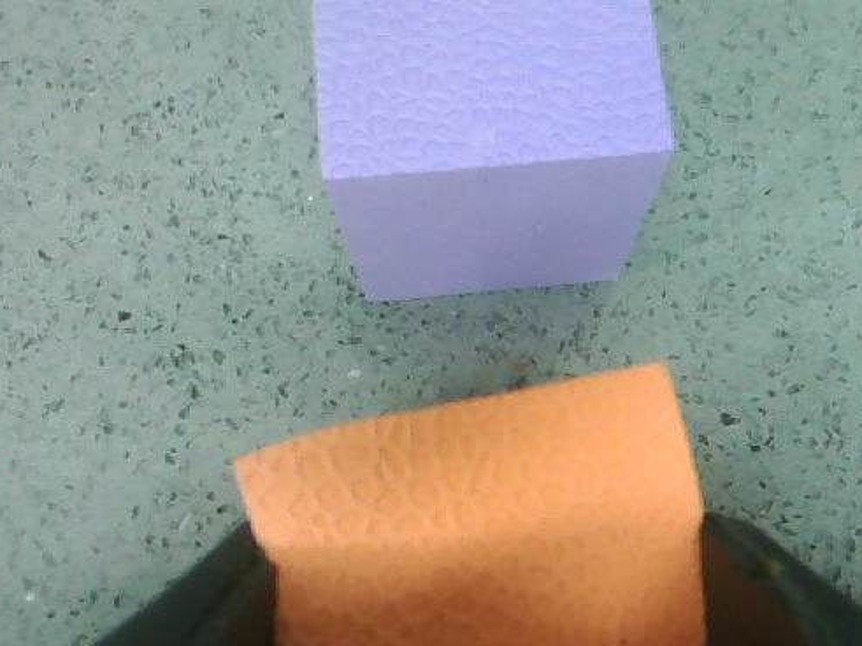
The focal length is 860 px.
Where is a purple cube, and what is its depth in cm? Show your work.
Position in the image: (495, 130)
Opposite edges: (322, 151), (671, 134)
Size in the image = √((671 - 322)² + (151 - 134)²) = 349 px
True size ≈ 5.8 cm
Distance from the camera = focal length · true size / size in the image = 860 · 5.8 / 349 = 14.3 cm
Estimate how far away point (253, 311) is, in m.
0.199
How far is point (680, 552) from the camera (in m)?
0.110
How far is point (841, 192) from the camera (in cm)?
20.8
